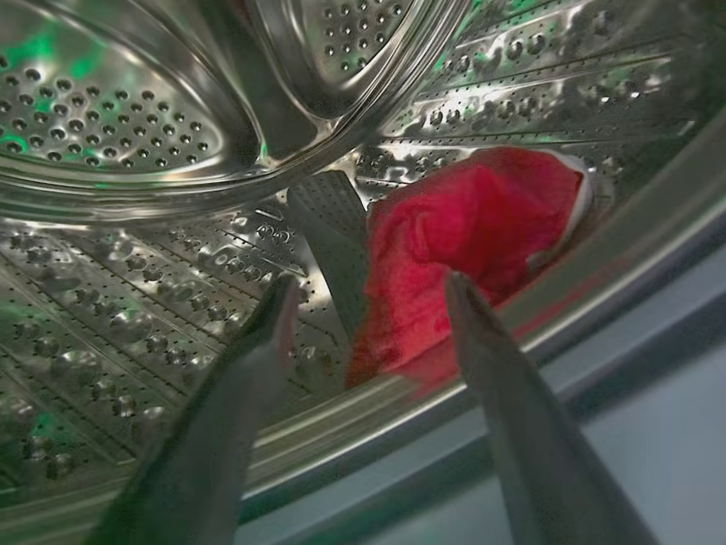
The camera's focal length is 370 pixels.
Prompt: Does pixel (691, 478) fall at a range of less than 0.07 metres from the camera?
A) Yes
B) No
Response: B)

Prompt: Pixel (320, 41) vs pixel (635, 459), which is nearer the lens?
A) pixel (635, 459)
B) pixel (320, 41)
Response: A)

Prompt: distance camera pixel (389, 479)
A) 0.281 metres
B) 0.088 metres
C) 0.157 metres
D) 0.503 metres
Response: C)

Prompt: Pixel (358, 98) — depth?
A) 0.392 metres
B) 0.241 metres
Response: A)

